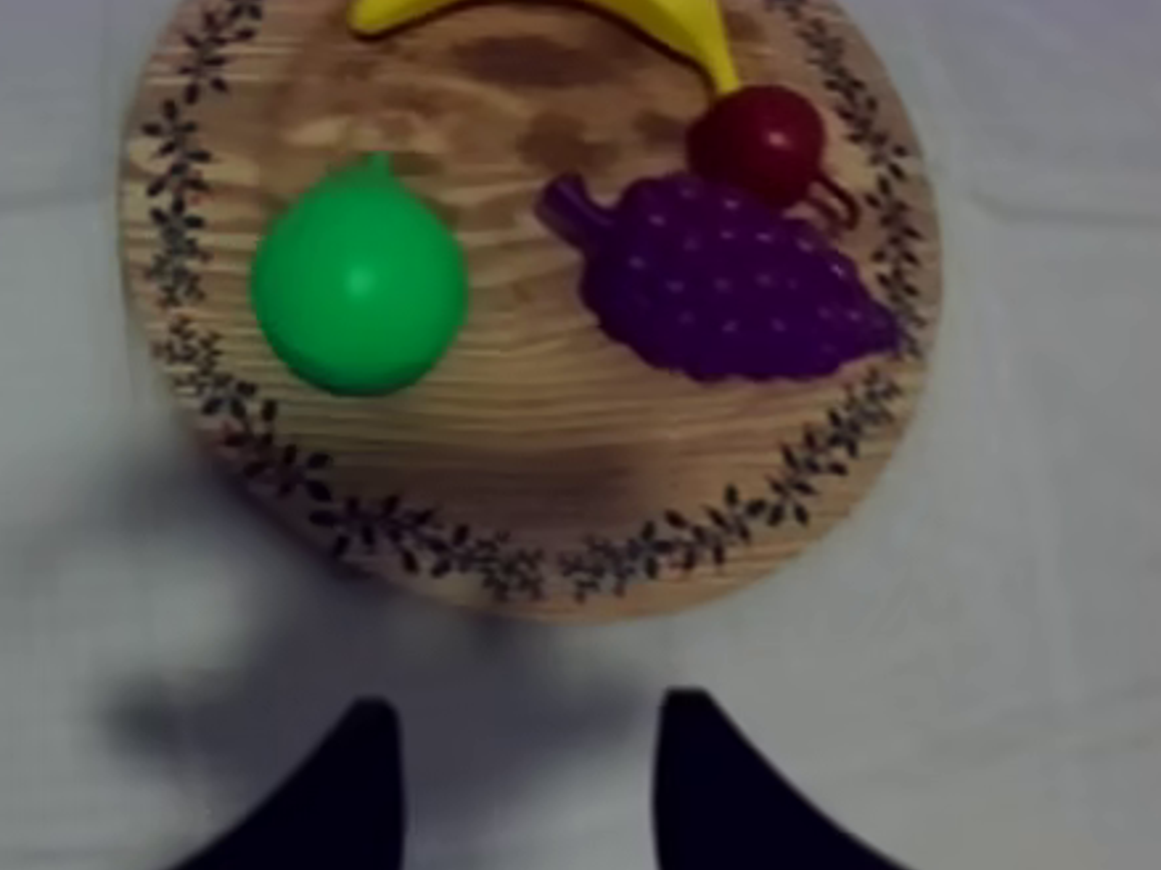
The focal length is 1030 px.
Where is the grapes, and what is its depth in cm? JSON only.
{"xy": [723, 273], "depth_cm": 31.0}
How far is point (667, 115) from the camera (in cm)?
36.6
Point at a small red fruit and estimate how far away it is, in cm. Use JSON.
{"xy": [760, 138], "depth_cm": 33.0}
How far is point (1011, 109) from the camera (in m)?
0.408
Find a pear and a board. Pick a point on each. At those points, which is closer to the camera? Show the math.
Pear: pixel (360, 276), depth ~ 27.3 cm
Board: pixel (527, 437), depth ~ 33.6 cm
Compare the depths: 27.3 < 33.6
Answer: pear
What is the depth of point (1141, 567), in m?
0.401
